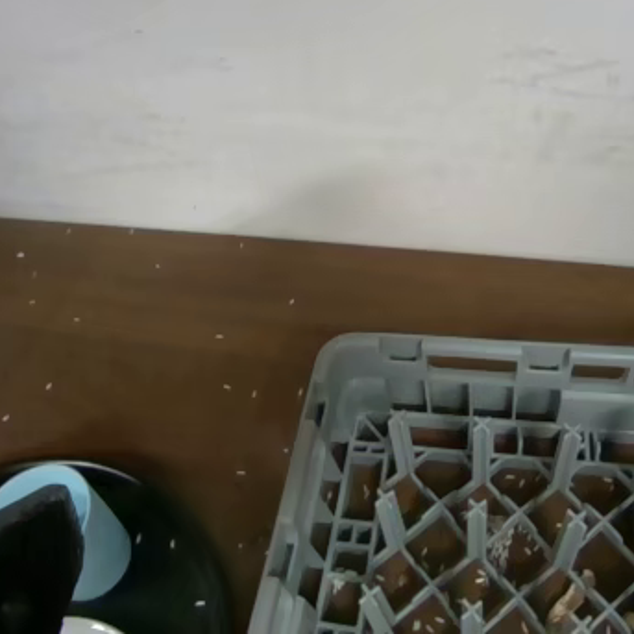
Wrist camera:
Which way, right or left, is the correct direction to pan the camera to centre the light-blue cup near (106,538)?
Left.

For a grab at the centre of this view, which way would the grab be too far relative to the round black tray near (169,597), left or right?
Right.

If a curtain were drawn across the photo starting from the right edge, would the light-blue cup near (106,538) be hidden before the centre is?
No.

